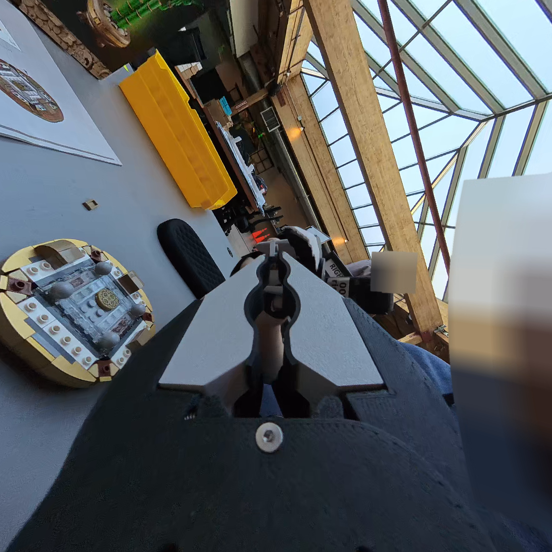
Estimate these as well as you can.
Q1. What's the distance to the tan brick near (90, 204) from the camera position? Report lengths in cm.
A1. 22.5 centimeters

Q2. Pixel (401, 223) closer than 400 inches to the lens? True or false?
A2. true

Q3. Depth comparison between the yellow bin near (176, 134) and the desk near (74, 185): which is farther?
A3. the yellow bin

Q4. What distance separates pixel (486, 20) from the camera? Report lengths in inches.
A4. 146.5 inches

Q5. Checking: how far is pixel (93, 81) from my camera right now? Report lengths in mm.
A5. 365 millimeters

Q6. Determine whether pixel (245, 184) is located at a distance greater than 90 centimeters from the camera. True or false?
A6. true

